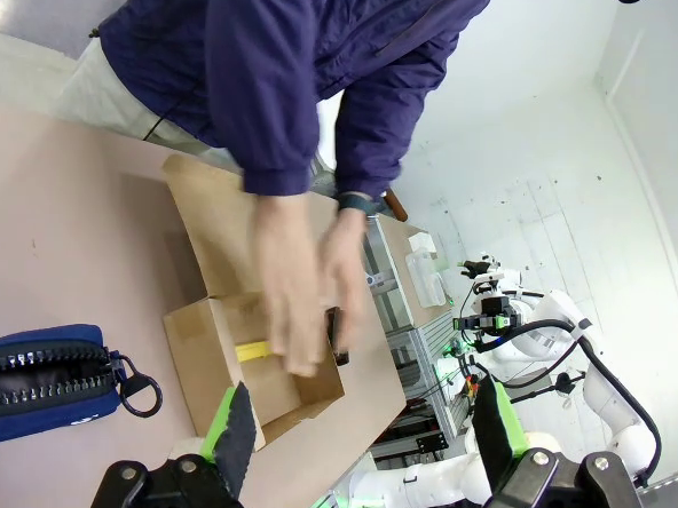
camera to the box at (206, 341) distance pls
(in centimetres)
approximately 44.4 centimetres
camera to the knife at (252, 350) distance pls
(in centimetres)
approximately 59.0 centimetres
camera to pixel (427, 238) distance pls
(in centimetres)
approximately 244.2 centimetres
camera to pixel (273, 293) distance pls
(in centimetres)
approximately 43.2 centimetres
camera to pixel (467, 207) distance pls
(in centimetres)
approximately 329.7 centimetres
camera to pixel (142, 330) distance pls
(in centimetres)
approximately 44.4 centimetres
